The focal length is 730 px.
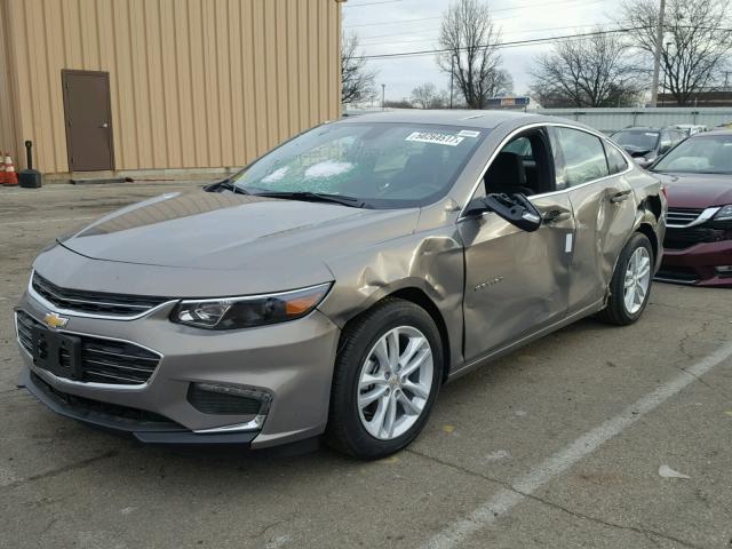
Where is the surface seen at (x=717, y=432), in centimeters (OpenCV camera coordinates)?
(175, 79, 362)

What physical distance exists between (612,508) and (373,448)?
1.00m

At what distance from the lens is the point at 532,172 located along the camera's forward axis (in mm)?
4469

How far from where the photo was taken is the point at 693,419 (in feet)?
12.4

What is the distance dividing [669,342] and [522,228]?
7.06 ft

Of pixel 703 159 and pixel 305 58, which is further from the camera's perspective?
pixel 305 58

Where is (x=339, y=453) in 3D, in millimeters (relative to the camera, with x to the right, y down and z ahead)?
(-119, 790, 3207)

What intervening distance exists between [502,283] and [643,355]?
5.26 ft

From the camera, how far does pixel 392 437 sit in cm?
326

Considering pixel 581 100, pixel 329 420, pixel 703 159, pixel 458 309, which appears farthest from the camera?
pixel 581 100

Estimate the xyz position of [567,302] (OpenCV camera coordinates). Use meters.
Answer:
(1.25, 0.17, 4.48)

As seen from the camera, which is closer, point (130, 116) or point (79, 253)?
point (79, 253)

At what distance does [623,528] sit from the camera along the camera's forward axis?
2750mm

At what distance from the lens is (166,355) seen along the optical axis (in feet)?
8.76

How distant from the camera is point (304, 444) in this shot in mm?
2932

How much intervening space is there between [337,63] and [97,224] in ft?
64.0

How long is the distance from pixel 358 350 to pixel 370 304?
0.65ft

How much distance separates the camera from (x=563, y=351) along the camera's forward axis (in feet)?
16.1

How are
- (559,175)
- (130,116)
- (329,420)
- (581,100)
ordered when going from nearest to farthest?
1. (329,420)
2. (559,175)
3. (130,116)
4. (581,100)

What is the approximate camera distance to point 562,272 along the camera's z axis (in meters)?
4.36

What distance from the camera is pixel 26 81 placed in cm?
1530

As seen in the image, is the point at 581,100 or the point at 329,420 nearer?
the point at 329,420

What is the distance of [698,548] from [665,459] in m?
0.74
